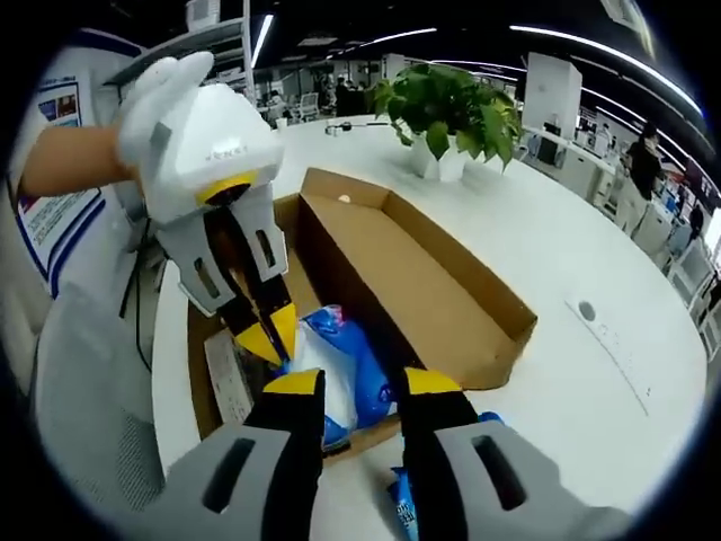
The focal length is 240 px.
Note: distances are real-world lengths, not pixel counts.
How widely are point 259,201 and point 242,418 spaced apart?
151 millimetres

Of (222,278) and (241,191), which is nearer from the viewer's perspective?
(241,191)

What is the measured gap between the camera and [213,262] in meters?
0.125

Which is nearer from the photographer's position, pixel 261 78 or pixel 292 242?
pixel 292 242

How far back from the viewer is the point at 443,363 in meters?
0.140

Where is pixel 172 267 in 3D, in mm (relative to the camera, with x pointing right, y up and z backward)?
(-351, -2, -339)

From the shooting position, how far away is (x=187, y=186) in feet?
0.211

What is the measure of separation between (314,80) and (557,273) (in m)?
6.432

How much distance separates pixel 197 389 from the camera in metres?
0.124

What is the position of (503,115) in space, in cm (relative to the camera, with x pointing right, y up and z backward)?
(28.6, 30.6, -34.6)

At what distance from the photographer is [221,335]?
17.5 cm

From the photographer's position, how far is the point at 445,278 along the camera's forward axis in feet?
0.889

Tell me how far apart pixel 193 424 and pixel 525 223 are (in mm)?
630

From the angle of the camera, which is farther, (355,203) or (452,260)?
(355,203)

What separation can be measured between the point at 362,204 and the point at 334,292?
0.570 ft

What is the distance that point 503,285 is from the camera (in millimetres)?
232

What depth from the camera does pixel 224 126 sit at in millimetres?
68
